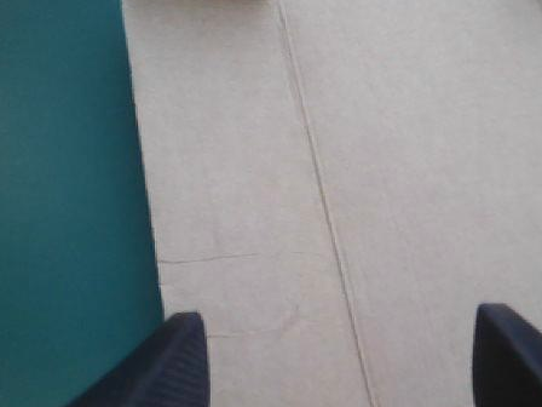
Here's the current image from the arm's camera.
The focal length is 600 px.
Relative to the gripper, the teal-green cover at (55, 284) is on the left.
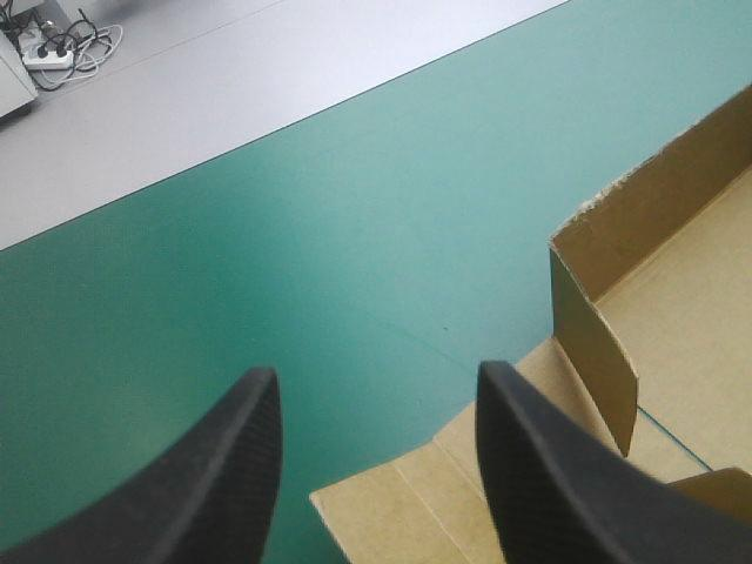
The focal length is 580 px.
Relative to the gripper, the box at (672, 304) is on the right.
